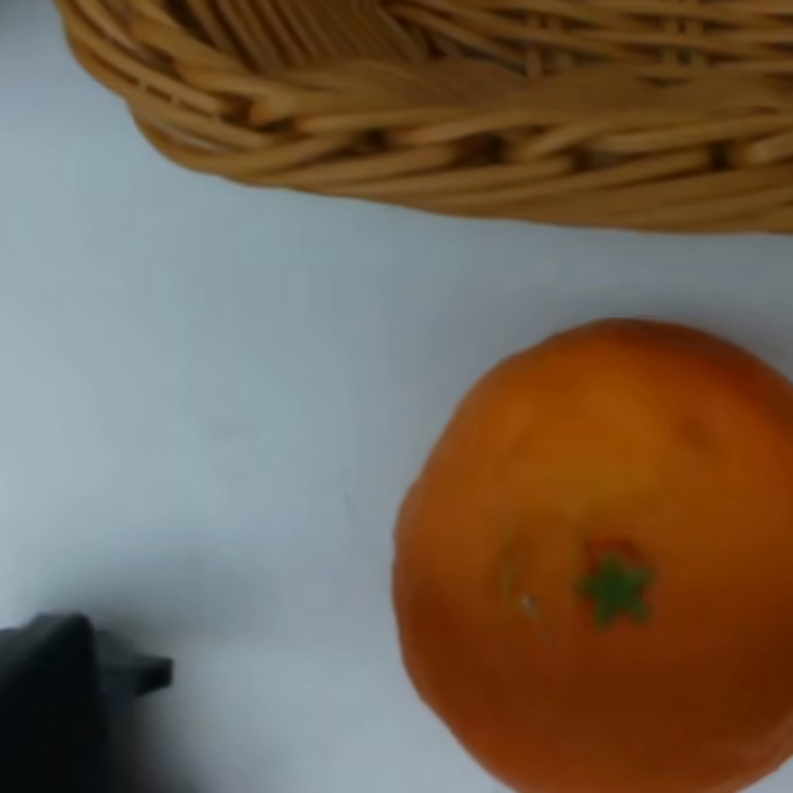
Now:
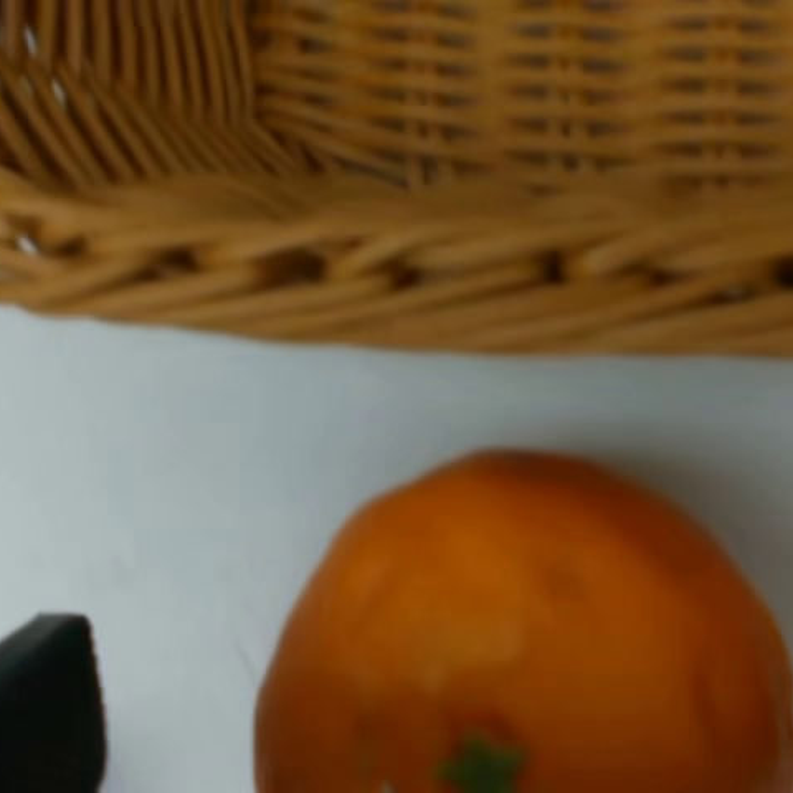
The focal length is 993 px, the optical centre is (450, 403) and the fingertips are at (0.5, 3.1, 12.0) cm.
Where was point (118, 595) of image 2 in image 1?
[232, 452]
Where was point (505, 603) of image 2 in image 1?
[641, 447]
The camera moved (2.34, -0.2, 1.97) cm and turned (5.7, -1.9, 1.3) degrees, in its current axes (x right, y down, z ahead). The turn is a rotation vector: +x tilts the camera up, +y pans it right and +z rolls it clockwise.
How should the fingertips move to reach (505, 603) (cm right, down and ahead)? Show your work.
Same point in image 1: (641, 447)
Lens distortion: small
Without the rotation = (641, 447) rotated by (-5.7, 1.9, -1.3) degrees = (679, 543)
Parallax in x = 679 − 505 = 174 px
Pixels from centre = 679 − 450 = 229 px
Depth = (focal length × move right − pixels from centre × move ahead) ÷ parallax = (993 × 2.34 − 229 × 1.97) ÷ 174 = (2323.62 − 451.13) ÷ 174 = 1872.49 ÷ 174 = 10.8 cm
Right of the camera = (x − centre x) × depth ÷ focal length = (505 − 450) × 10.8 ÷ 993 = 0.6 cm
Down from the camera = (y − centre y) × depth ÷ focal length = (603 − 403) × 10.8 ÷ 993 = 2.2 cm
From the fingertips = (right, down, depth) − fingertips = (0.6, 2.2, 10.8) − (0.5, 3.1, 12.0) = (0.1, -0.9, -1.2) cm
Between the fingers? maybe
